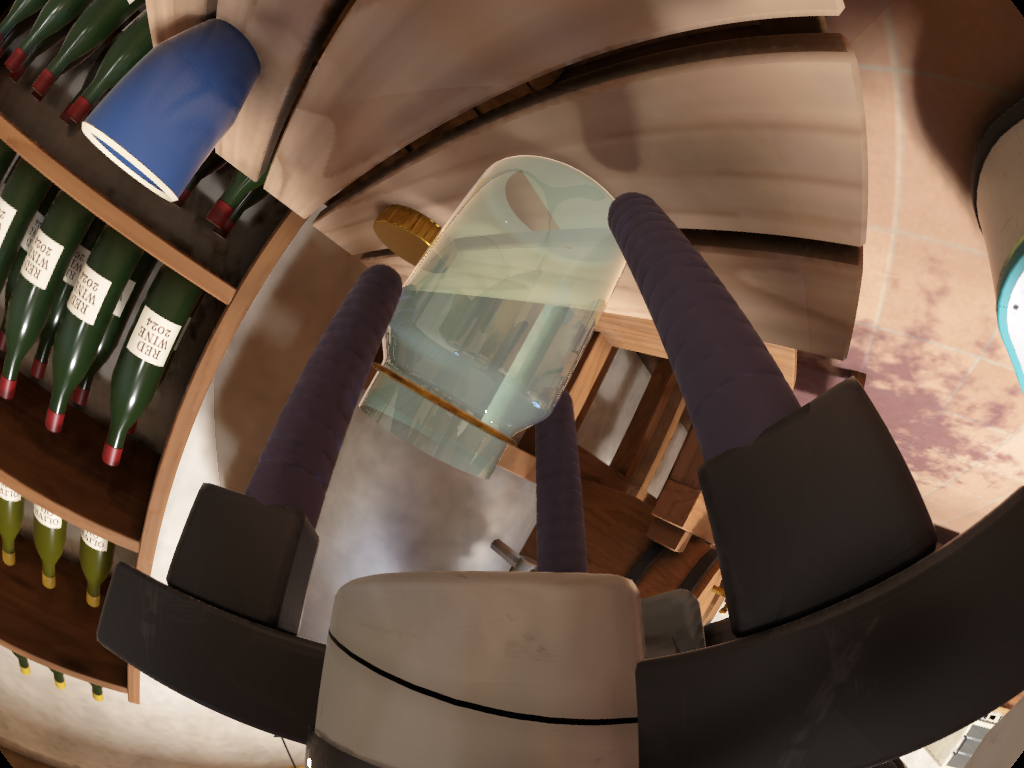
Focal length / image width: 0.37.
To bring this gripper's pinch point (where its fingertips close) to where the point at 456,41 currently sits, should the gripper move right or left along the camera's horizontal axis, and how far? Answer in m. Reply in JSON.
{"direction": "left", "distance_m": 0.021}

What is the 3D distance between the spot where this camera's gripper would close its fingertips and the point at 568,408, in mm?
49

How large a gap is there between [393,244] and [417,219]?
4.3cm

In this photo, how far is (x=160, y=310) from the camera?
32.0 centimetres

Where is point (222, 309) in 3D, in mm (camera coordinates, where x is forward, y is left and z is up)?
(565, 549, 141)

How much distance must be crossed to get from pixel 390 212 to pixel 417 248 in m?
0.03

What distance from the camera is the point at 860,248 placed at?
0.280 feet

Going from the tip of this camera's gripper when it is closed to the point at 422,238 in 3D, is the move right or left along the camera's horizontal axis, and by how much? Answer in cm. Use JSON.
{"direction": "left", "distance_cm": 5.9}

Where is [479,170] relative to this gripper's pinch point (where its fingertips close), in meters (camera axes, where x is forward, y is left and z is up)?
(0.015, 0.018, 0.065)

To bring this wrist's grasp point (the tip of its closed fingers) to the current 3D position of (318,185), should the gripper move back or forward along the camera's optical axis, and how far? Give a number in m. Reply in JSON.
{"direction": "forward", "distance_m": 0.107}

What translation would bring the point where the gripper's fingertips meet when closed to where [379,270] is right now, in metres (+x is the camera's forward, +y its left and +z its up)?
(-0.020, 0.047, 0.007)

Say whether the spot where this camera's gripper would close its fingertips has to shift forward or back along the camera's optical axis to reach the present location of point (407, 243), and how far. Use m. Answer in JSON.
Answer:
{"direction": "forward", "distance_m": 0.102}

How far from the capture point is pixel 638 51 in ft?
1.25

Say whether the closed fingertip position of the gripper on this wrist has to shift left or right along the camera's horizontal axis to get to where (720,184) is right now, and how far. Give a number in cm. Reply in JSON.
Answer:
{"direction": "right", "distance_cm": 6.2}

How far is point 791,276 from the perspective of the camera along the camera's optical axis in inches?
4.29

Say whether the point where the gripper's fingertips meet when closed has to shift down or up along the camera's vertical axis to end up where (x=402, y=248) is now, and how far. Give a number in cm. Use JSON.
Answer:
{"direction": "up", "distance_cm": 6.6}

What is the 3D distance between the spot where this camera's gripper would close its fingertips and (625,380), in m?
1.49

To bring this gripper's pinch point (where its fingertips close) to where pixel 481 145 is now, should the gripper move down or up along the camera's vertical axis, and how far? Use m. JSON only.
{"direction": "up", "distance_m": 0.067}

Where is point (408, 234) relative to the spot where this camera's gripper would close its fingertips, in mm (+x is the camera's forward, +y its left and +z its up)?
(86, 69, 64)

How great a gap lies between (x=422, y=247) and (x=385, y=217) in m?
0.03
